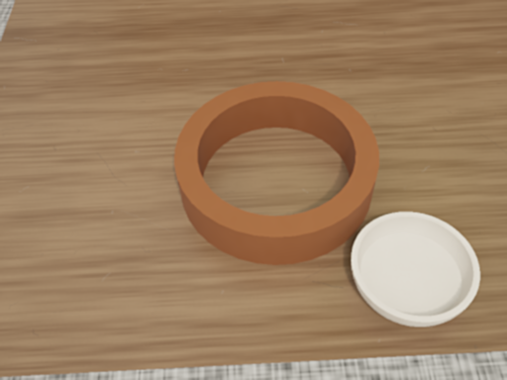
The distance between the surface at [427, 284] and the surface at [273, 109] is 12.0 cm.
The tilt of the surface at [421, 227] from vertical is 15°.
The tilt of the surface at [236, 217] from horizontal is 0°.
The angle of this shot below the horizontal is 53°.
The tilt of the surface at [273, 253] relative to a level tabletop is 90°.
